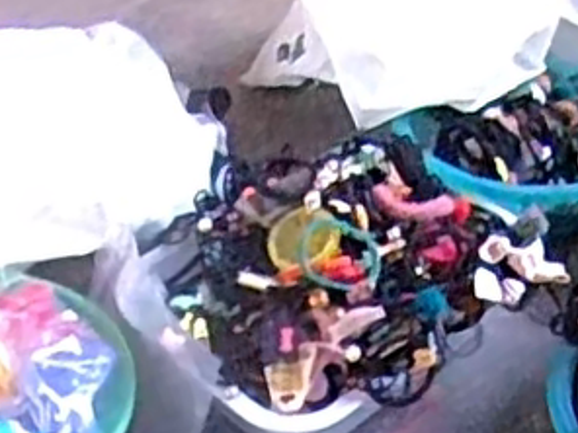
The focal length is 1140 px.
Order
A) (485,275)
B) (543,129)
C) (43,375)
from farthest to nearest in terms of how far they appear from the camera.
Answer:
1. (543,129)
2. (485,275)
3. (43,375)

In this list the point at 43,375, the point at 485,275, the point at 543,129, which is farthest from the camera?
the point at 543,129

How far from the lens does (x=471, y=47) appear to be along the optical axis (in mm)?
1023

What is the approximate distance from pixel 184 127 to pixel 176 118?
0.013 metres

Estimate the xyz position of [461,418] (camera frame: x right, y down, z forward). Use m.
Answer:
(0.124, 0.145, 0.805)

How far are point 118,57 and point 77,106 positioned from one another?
7.1 cm

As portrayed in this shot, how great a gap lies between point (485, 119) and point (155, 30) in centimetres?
49.7

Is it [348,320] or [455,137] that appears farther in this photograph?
[455,137]

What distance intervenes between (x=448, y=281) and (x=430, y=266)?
1.9cm

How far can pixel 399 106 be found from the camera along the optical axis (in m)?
0.985

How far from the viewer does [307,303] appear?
76.1cm

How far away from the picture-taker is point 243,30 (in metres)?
1.313

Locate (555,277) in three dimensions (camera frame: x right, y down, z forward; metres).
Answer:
(0.190, 0.043, 0.800)

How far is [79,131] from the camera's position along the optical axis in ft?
3.298

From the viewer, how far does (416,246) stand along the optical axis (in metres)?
0.819

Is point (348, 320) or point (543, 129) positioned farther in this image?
point (543, 129)

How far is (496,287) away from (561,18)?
0.383 meters

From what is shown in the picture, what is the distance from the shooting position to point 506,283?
0.795 meters

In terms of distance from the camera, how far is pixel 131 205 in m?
0.935

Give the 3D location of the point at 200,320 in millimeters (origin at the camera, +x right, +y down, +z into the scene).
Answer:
(-60, 71, 775)

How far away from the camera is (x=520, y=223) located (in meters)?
0.861

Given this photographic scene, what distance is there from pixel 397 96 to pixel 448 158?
69 millimetres
